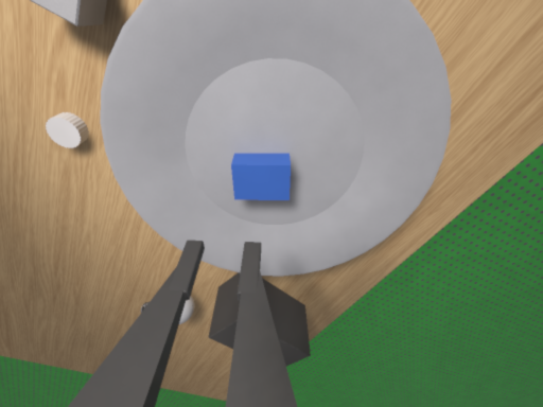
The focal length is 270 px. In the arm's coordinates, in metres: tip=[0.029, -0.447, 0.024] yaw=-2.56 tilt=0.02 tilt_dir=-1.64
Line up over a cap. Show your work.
Cap: at (67, 129)
Going straight down, the gripper lands at: (236, 185)
Offset right in the picture ≈ -0.121 m
Offset up in the picture ≈ 0.036 m
Picture right, in the arm's axes = (cos(yaw), sin(yaw)) = (cos(-2.56), sin(-2.56)) = (-0.836, -0.549)
Picture up, in the arm's axes = (-sin(yaw), cos(yaw)) = (0.549, -0.836)
Move = offset right × picture right + offset up × picture up = -0.121 × (-0.836, -0.549) + 0.036 × (0.549, -0.836) = (0.121, 0.036) m
Goal = tip + move = (0.029, -0.447) + (0.121, 0.036) = (0.150, -0.411) m
Length of the move = √(0.121² + 0.036²) = 0.126 m
Already lined up (within 0.02 m)? 0.126 ≥ 0.02, so no
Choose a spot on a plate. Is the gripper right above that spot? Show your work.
Plate: at (276, 98)
Going straight down, the gripper lands at: (236, 185)
Offset right in the picture ≈ 0.028 m
Offset up in the picture ≈ 0.059 m
Picture right, in the arm's axes = (cos(yaw), sin(yaw)) = (cos(-2.56), sin(-2.56)) = (-0.836, -0.549)
Picture up, in the arm's axes = (-sin(yaw), cos(yaw)) = (0.549, -0.836)
Move = offset right × picture right + offset up × picture up = 0.028 × (-0.836, -0.549) + 0.059 × (0.549, -0.836) = (0.009, -0.065) m
Goal = tip + move = (0.029, -0.447) + (0.009, -0.065) = (0.038, -0.512) m
Length of the move = √(0.009² + (-0.065)²) = 0.066 m
Lined up (within 0.02 m)? 0.066 ≥ 0.02, so no
